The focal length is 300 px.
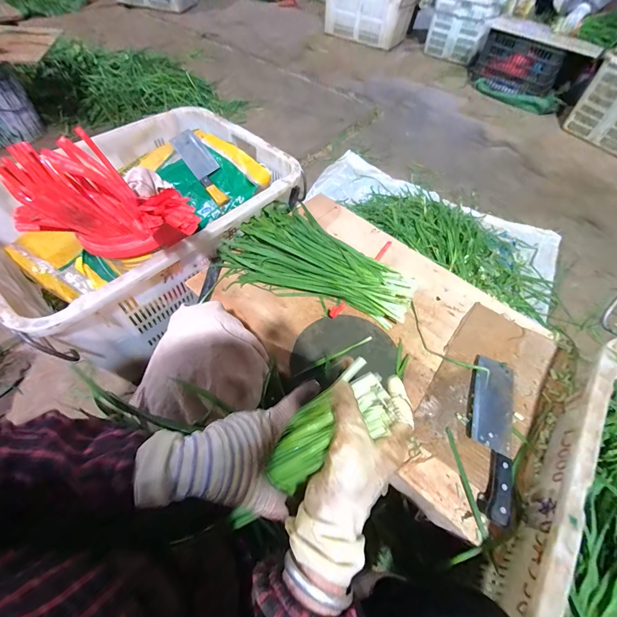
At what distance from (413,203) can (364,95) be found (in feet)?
3.57

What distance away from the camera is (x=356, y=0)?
1.84 meters

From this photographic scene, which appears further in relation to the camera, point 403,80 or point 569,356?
point 403,80

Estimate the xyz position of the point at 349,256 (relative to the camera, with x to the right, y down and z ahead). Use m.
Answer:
(0.087, -0.112, 0.631)

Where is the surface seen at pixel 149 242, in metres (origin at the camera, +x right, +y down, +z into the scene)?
(-0.292, -0.122, 0.543)

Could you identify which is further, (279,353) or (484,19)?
(484,19)

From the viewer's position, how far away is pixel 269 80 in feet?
5.40

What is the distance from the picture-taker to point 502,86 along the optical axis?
5.475 ft

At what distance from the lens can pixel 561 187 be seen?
128.4 cm

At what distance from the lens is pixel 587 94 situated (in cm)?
138.8

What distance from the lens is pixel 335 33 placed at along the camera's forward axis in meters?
2.01

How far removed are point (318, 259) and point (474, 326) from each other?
1.172 feet

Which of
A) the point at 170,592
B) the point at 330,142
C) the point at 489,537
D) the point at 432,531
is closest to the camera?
the point at 170,592

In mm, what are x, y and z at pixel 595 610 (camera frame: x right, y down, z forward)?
(367, 386, 380)

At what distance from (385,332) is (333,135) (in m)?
1.20

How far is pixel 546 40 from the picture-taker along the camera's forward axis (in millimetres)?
1563

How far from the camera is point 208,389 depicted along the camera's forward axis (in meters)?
0.39

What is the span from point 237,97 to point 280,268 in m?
1.33

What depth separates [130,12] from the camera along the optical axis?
190.1 centimetres

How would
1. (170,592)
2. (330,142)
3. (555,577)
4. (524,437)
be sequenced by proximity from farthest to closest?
(330,142) → (524,437) → (555,577) → (170,592)

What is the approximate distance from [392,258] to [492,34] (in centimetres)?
187.9

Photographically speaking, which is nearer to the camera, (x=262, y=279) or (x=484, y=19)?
(x=262, y=279)

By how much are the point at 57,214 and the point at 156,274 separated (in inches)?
6.46
